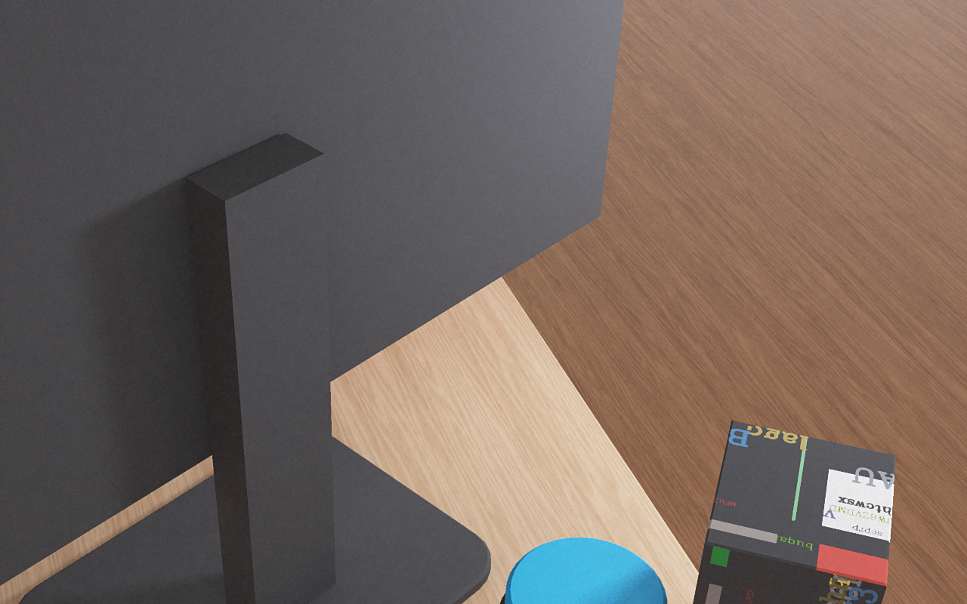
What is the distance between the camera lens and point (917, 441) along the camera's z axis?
221.2cm

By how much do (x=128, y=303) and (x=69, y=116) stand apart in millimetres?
96

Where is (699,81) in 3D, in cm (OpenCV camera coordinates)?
(48.9, -49.8, 317.5)

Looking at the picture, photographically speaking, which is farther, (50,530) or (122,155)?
(50,530)

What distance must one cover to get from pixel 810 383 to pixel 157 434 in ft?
5.945

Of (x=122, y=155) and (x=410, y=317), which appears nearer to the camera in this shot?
(x=122, y=155)

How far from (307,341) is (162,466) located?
0.089m

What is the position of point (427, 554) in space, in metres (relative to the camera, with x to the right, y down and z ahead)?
(-0.031, 0.141, 0.785)

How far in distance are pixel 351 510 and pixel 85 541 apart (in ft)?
0.494

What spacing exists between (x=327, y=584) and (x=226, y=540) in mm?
77

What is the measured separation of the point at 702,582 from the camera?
549 mm

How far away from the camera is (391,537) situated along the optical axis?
0.794m

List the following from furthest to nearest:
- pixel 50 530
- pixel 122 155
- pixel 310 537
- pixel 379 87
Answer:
pixel 310 537 → pixel 379 87 → pixel 50 530 → pixel 122 155

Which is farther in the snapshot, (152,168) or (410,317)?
(410,317)

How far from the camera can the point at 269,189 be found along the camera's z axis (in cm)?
58.8

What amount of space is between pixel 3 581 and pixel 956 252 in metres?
2.335

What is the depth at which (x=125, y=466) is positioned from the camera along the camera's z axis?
635mm

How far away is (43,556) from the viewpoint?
61.9 cm

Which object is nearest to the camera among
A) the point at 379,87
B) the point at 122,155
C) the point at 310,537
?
the point at 122,155

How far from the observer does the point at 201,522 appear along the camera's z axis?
0.797m

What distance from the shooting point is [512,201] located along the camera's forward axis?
785mm

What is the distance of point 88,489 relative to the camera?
2.043 feet

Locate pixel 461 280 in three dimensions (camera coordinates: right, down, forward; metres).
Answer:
(-0.012, -0.012, 0.780)
